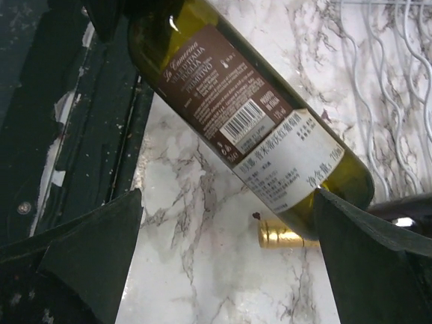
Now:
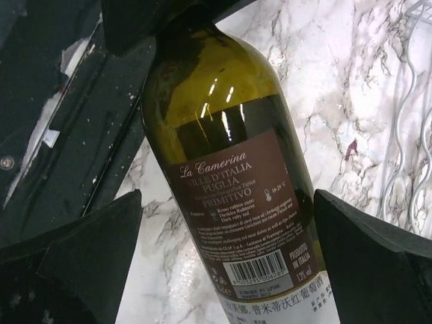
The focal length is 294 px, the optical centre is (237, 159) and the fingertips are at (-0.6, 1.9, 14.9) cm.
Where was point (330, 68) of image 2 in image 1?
[282, 59]
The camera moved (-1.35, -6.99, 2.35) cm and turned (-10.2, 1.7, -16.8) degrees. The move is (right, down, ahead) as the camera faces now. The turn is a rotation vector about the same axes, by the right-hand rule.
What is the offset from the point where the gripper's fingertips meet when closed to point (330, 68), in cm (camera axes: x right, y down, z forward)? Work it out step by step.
In image 1: (282, 59)
Lens distortion: small
With the camera's turn undone = (282, 59) rotated by (10.2, -1.7, 16.8) degrees = (313, 16)
Parallax in y = 16 - 68 = -52 px
Pixels from centre = 16 - 159 = -143 px
Depth = (focal length * move down - pixels from centre * move ahead) / parallax = (294 * (-6.99) - (-143) * 2.35) / (-52) = (-2055.06 - (-336.05)) / (-52) = -1719.01 / (-52) = 33.1 cm
Right of the camera = (x - centre x) * depth / focal length = (330 - 237) * 33.1 / 294 = 10.5 cm
Down from the camera = (y - centre y) * depth / focal length = (68 - 159) * 33.1 / 294 = -10.2 cm
From the fingertips = (right, down, depth) - fingertips = (10.5, -10.2, 33.1) - (-0.6, 1.9, 14.9) = (11.1, -12.1, 18.2) cm
Between the fingers? no
